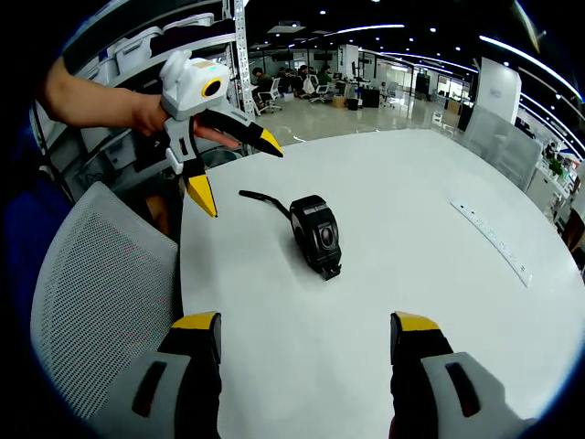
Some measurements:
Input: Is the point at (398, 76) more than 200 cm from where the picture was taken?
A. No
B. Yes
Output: B.
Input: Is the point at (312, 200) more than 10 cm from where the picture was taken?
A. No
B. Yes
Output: B.
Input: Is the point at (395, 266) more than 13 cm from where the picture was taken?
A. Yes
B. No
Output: A.
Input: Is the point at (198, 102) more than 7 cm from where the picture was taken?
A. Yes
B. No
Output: A.
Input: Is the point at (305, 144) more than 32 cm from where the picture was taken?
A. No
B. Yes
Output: B.
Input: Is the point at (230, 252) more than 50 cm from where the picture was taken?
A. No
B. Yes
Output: A.
